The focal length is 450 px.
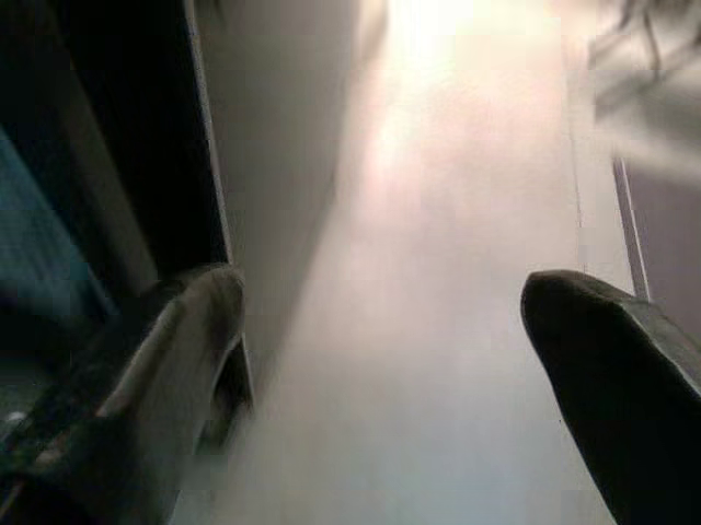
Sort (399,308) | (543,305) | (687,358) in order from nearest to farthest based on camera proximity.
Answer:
(687,358)
(543,305)
(399,308)

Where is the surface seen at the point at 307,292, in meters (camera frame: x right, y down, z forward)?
(-0.085, 0.070, 0.856)

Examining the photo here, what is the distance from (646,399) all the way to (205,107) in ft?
0.725

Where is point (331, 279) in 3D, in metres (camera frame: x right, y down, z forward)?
(-0.039, 0.045, 0.874)

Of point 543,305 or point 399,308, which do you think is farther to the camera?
point 399,308

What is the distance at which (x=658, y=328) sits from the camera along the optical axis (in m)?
0.068

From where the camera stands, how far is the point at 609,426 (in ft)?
0.242

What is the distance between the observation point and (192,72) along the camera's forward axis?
8.07 inches

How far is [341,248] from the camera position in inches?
35.92

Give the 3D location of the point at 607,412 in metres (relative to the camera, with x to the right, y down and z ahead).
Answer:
(0.043, 0.027, 0.074)

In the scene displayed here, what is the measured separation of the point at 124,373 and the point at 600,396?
0.076 m

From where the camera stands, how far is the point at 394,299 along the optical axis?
34.02 inches

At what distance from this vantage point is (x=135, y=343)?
0.213 ft

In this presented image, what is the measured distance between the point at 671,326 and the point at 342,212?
2.964ft

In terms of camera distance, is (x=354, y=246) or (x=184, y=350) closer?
(x=184, y=350)

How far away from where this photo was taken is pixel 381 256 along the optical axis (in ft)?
2.992

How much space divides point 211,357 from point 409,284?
81.0 centimetres

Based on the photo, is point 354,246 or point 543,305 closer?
point 543,305

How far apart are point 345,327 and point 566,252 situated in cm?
52.7

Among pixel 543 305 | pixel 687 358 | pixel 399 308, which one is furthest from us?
pixel 399 308

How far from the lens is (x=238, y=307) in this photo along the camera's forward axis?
104 millimetres

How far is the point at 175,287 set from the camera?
3.12 inches

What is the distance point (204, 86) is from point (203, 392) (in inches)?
7.14
